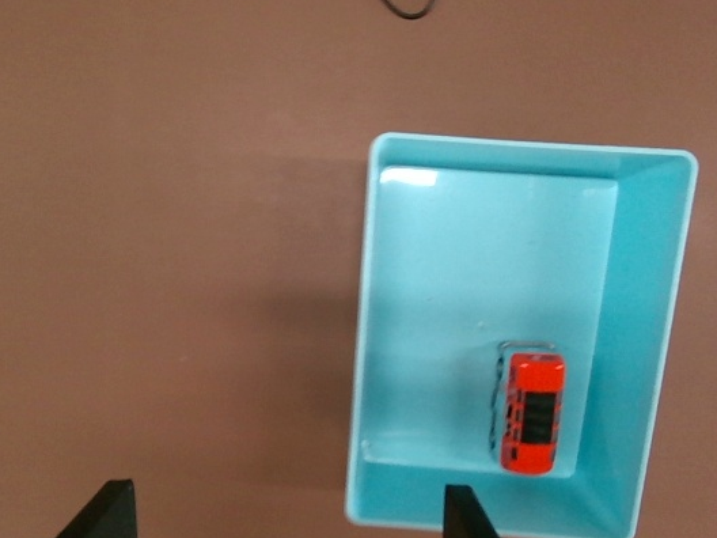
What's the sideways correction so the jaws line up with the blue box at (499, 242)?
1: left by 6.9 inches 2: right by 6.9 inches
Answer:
2: right by 6.9 inches
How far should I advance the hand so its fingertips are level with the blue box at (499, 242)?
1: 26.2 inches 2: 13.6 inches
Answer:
2: 13.6 inches
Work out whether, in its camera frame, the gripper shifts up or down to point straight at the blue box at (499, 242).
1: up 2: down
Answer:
1: up
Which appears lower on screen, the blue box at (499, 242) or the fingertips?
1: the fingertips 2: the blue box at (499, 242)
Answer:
1: the fingertips
